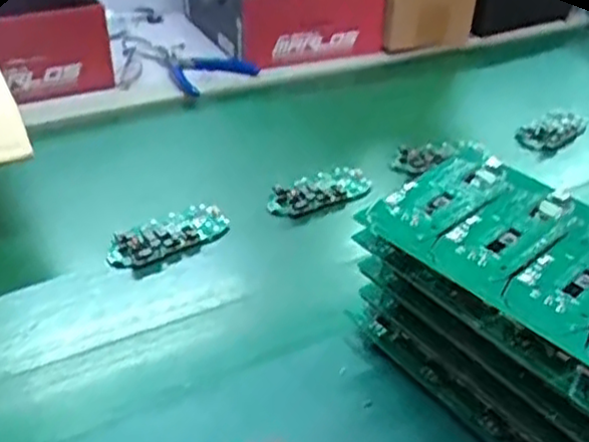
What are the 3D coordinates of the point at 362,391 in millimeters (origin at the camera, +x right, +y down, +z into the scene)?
(42, 104, 438)

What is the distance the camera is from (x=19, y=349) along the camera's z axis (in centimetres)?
48.4

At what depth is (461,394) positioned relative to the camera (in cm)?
41.9

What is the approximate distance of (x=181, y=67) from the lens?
0.801 metres

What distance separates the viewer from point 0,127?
0.535 metres

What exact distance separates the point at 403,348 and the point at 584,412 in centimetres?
13.4

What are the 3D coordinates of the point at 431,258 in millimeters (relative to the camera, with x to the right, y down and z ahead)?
(75, 21, 390)

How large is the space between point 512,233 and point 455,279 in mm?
51

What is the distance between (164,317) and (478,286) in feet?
0.745

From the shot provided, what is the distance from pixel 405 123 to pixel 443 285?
53.1 cm

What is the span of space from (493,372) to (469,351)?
0.057 feet

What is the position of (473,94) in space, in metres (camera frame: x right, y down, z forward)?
(0.226, -0.159, 0.898)

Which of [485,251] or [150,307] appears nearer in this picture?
[485,251]

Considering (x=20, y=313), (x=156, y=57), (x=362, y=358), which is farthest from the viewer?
(x=156, y=57)

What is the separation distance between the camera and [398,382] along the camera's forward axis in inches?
17.27

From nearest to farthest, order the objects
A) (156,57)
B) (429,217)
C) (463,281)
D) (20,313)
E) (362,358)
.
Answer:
(463,281) → (429,217) → (362,358) → (20,313) → (156,57)

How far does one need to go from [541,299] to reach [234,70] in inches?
20.16

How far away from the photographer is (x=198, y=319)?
0.495m

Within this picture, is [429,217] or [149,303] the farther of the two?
[149,303]

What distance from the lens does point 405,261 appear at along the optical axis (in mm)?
404

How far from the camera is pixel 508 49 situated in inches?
29.47

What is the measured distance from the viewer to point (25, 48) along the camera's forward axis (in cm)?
78.5

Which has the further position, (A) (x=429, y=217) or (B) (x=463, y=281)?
(A) (x=429, y=217)
